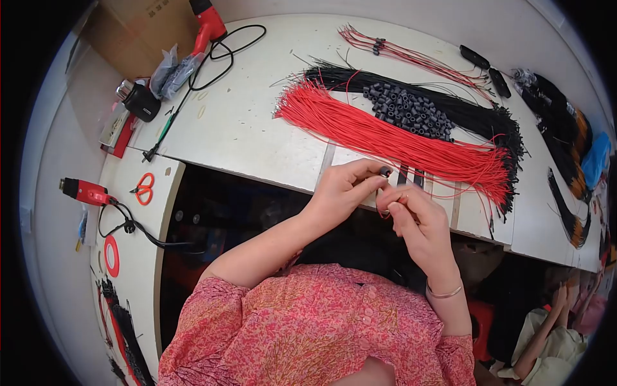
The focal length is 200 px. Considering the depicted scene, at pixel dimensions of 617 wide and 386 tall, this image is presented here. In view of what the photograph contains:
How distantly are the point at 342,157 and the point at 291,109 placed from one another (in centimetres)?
13.5

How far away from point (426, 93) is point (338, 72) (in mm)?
186

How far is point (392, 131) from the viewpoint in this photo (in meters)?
0.32

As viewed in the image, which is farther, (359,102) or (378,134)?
(359,102)

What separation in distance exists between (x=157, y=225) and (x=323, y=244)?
390mm

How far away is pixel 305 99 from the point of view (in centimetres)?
33.8

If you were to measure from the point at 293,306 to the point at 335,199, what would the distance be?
0.15 m

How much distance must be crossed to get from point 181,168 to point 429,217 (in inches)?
19.23

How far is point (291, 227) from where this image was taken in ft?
0.91

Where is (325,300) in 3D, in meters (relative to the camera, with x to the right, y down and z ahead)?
(0.003, 0.126, 0.227)

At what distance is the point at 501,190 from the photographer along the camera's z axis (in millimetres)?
282

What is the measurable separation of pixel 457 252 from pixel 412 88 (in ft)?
2.70

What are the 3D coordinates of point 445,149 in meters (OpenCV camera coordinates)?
(0.220, -0.090, 0.298)

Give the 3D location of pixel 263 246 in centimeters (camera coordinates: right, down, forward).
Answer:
(-8.9, 6.9, 28.1)

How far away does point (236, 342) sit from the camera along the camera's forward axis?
0.492 feet

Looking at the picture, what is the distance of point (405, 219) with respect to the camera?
0.688 feet

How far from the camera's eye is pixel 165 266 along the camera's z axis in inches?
24.24

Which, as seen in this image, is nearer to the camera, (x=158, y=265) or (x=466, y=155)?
(x=466, y=155)

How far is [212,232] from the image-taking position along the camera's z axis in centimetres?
78.5

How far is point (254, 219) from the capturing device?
995 millimetres
